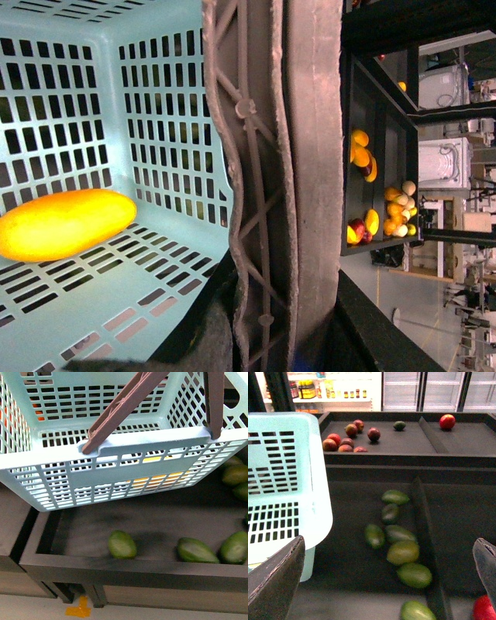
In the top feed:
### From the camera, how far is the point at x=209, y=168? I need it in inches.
I'd say 11.9 in.

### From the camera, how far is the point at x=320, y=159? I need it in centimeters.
It's roughly 7.4 cm from the lens.

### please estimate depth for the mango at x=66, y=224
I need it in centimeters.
The camera is 27.5 cm from the mango at x=66, y=224.

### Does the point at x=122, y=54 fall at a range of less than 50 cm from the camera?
Yes.

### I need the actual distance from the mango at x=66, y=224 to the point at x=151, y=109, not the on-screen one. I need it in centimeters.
Looks like 13.8 cm.

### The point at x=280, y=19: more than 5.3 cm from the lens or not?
Yes.

